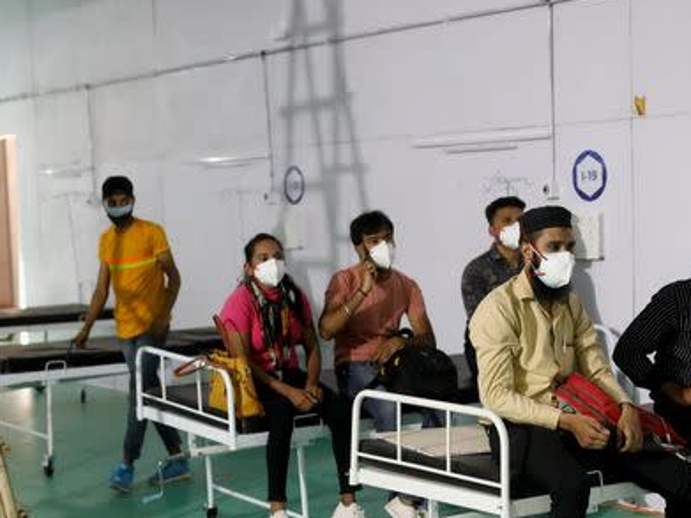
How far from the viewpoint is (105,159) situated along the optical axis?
1119cm

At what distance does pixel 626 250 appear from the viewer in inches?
269

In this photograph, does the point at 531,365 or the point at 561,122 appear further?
the point at 561,122

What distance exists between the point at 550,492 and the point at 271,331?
1960 millimetres

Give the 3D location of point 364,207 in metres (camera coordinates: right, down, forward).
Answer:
(0.12, -0.31, 8.54)

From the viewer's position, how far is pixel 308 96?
8924 millimetres

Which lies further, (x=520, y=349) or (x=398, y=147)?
(x=398, y=147)

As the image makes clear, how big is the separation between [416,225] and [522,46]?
1.33 meters

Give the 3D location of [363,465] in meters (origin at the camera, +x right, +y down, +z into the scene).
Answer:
(0.07, 0.77, 5.23)

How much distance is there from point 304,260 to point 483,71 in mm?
2173

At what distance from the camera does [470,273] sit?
6793 millimetres

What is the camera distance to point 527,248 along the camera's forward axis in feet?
16.5

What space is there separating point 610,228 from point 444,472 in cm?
245

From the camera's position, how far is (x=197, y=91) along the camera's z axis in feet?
32.7

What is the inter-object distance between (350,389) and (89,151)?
552 cm

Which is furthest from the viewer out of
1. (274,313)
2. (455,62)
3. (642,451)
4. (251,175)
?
(251,175)

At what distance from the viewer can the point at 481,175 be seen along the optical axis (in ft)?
25.0

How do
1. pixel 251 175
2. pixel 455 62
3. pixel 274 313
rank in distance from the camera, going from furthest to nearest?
pixel 251 175, pixel 455 62, pixel 274 313

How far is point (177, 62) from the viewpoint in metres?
10.2

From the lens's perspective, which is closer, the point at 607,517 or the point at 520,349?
the point at 520,349

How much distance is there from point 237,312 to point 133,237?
5.40 feet

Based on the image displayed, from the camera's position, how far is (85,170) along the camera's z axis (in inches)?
452

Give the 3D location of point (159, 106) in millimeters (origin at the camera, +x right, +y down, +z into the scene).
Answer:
(-1366, -1117, 10400)
